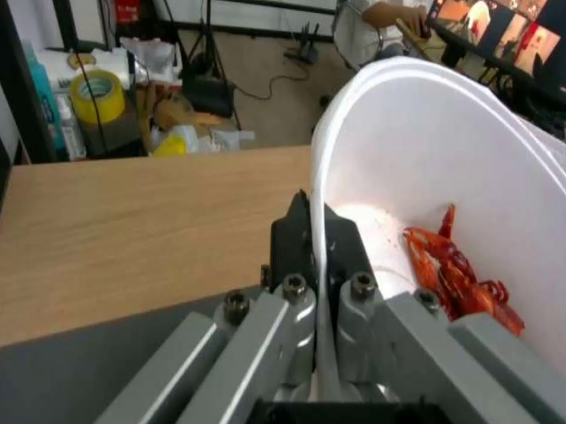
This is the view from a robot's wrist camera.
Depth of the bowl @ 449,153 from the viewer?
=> Approx. 0.206 m
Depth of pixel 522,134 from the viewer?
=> Approx. 0.188 m
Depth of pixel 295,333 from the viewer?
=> Approx. 0.094 m
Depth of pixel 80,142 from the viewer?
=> Approx. 0.768 m
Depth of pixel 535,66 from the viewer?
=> Approx. 1.065 m
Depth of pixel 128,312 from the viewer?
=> Approx. 0.420 m
